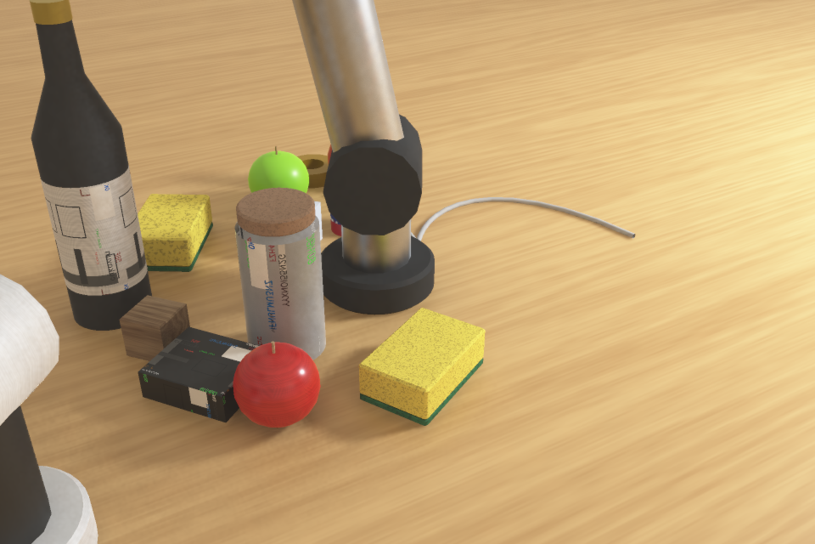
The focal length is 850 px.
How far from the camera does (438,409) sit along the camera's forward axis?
709mm

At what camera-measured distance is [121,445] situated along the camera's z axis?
26.67 inches

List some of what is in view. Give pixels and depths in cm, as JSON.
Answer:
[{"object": "box", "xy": [196, 373], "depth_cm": 71.1}]

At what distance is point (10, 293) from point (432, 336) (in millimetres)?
352

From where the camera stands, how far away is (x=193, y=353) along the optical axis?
735 millimetres

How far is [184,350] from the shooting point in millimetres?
738

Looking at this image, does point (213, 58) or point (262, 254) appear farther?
point (213, 58)

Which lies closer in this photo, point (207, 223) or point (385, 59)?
point (385, 59)

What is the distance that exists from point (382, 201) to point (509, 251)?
0.718ft

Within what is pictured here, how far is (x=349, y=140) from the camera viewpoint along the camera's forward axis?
76.8cm

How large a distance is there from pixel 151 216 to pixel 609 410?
20.74 inches

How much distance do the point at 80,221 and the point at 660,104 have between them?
938 millimetres

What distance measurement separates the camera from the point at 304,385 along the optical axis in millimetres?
669

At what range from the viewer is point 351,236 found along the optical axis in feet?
2.715

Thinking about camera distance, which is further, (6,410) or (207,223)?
(207,223)

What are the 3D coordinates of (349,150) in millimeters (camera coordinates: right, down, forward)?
(-52, -108, 759)

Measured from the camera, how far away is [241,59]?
1.543m

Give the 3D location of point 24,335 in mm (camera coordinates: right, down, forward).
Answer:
(-226, 37, 502)
